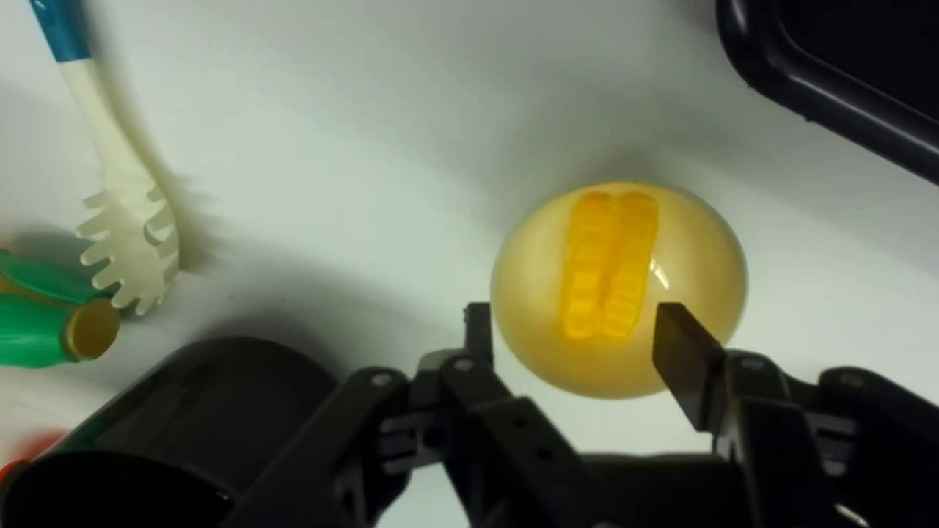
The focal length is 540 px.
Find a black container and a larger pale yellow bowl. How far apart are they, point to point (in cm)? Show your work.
Black container: pixel (194, 448), depth ≈ 17.5 cm
Larger pale yellow bowl: pixel (598, 367), depth ≈ 19.4 cm
Gap across the image ≈ 13.8 cm
Depth gap = 19.4 - 17.5 = 1.9 cm
Distance = √(gap across the image² + depth gap²) = √(13.8² + 1.9²) = 13.9 cm
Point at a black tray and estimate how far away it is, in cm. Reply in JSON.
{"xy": [866, 52], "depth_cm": 17.0}
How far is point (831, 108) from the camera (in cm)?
15.0
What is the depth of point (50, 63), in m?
0.20
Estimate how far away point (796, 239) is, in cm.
19.9
